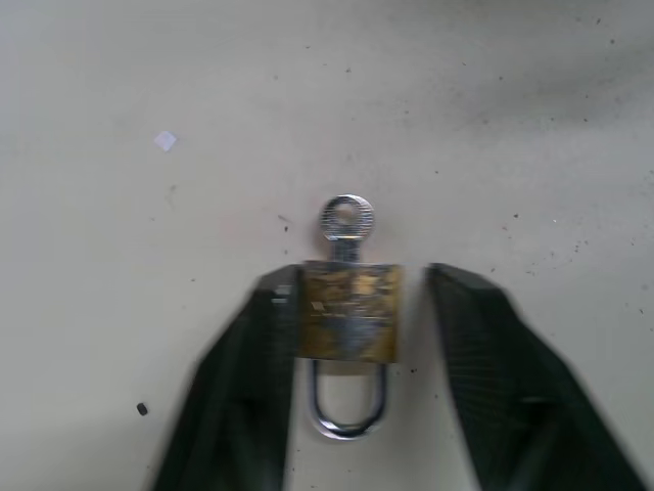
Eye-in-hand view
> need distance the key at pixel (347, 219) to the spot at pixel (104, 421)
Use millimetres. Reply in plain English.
Approximately 84 mm.
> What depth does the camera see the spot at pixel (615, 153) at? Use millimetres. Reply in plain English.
The camera is 103 mm from the spot at pixel (615, 153).
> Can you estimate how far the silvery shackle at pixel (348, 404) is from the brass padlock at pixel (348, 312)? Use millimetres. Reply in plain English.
Somewhere around 22 mm.
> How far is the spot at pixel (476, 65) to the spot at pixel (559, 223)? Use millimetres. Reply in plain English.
Just about 47 mm.
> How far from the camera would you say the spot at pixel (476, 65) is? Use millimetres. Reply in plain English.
Approximately 108 mm.
